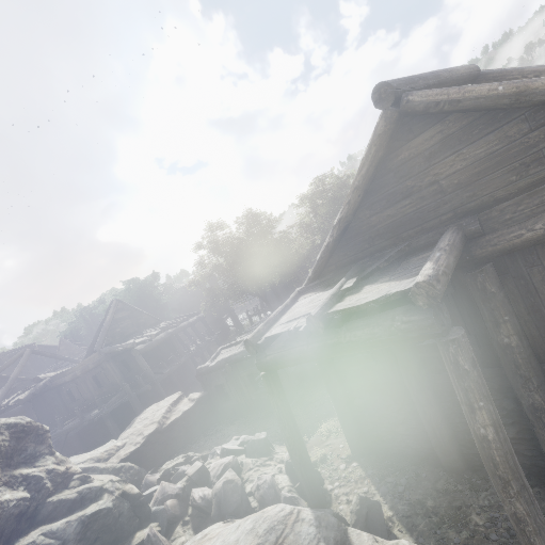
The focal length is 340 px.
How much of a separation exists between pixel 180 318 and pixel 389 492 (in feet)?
82.6

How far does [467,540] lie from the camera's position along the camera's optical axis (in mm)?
5704

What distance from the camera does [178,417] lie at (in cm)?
1561

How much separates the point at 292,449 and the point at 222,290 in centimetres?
2548

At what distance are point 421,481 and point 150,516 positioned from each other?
698cm

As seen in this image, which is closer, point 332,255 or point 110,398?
point 332,255

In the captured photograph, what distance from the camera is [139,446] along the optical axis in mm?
13709

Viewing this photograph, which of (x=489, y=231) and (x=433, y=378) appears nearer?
(x=489, y=231)

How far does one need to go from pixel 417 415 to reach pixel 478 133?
6072 millimetres

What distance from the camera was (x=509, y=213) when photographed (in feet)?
18.9

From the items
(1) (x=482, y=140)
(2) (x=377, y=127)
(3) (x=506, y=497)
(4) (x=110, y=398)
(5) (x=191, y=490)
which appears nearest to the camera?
(3) (x=506, y=497)

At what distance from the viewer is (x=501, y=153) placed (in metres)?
5.61

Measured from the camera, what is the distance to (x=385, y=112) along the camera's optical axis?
20.6 ft

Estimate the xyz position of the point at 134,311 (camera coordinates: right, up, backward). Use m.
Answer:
(-10.99, -3.25, -27.45)

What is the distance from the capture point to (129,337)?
2497 centimetres

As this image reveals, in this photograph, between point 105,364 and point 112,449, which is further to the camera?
point 105,364

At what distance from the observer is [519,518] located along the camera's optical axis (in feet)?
14.9

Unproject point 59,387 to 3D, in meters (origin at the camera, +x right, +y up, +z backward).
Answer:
(-14.32, -7.82, -22.87)

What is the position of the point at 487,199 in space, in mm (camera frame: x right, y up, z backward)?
(3784, 1252, -5982)

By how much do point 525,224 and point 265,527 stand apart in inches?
262

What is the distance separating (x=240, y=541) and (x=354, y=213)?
664 cm

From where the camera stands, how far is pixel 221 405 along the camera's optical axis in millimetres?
16901

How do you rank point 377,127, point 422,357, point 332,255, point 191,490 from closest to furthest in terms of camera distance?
point 377,127
point 422,357
point 332,255
point 191,490
